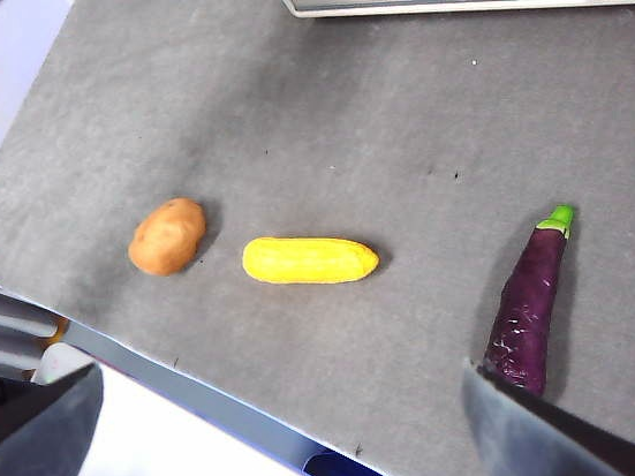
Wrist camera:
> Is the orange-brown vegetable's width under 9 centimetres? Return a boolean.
true
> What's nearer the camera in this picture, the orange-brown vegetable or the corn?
the corn
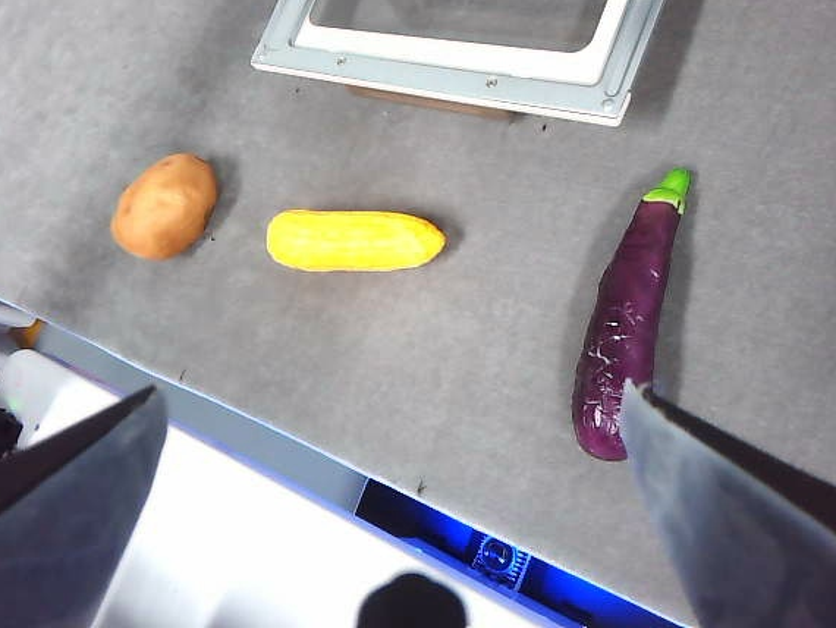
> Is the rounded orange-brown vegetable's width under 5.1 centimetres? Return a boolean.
false
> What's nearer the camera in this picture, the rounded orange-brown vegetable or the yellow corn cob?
the yellow corn cob
